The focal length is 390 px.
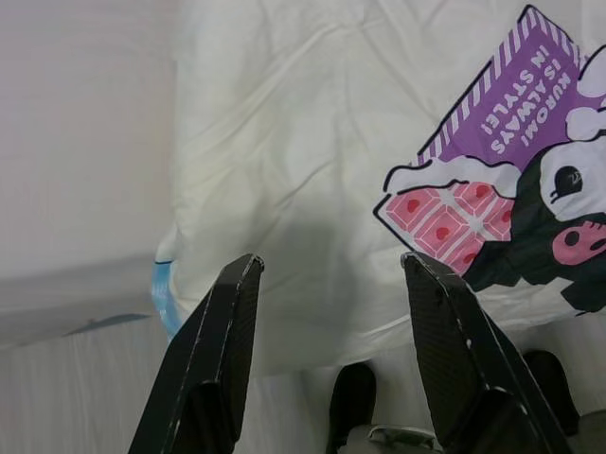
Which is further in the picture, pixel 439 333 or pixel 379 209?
pixel 379 209

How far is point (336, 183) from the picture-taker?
0.24 meters

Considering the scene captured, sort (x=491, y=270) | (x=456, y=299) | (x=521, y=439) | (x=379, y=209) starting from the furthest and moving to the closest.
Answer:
(x=491, y=270) > (x=379, y=209) > (x=456, y=299) > (x=521, y=439)

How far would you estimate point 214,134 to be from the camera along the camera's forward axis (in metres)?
0.24

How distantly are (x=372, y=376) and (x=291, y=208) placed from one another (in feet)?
1.75

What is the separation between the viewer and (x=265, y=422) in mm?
678

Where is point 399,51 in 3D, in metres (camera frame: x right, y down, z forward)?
(0.060, -0.118, 0.256)

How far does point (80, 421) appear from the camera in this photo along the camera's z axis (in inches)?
26.79

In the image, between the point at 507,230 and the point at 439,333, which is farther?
the point at 507,230

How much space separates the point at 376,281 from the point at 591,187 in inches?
6.18

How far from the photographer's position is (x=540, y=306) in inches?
12.95

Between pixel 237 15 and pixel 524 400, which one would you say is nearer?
pixel 524 400

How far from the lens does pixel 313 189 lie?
23.7cm

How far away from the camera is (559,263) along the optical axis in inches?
10.98

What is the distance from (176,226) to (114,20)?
0.499 feet

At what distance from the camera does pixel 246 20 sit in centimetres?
24.3

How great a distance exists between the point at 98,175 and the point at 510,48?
0.913 feet

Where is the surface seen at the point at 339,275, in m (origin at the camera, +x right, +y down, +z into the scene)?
(0.019, 0.031, 0.245)

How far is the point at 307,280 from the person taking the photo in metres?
0.24

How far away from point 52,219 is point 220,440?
21.6 centimetres

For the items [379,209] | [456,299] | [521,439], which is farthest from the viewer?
[379,209]

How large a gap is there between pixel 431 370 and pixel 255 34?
0.23 meters

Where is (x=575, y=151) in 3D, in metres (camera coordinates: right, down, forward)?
(0.177, -0.051, 0.257)
